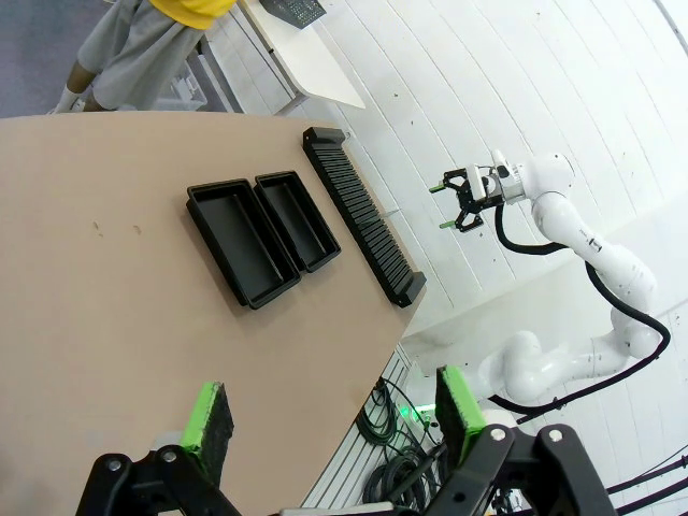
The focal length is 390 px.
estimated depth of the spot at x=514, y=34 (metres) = 1.62
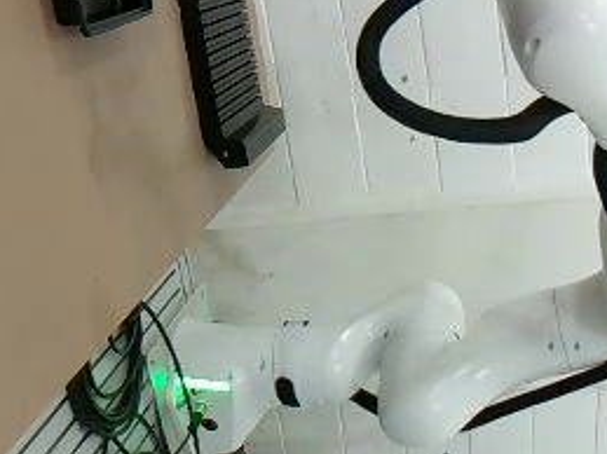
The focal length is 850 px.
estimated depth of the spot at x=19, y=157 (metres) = 0.58
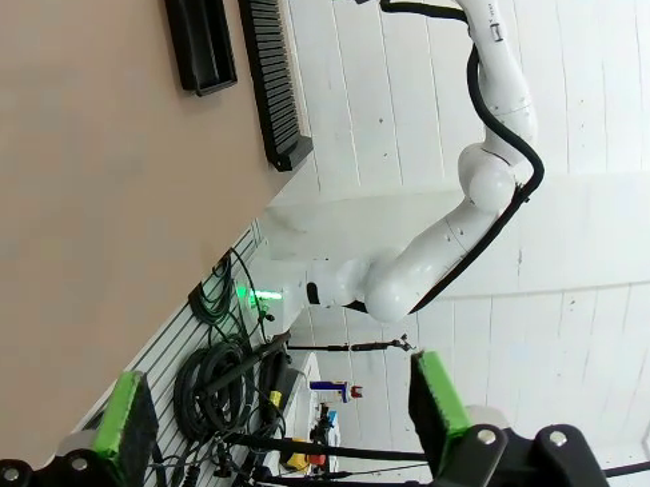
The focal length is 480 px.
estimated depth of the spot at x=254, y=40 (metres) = 0.84
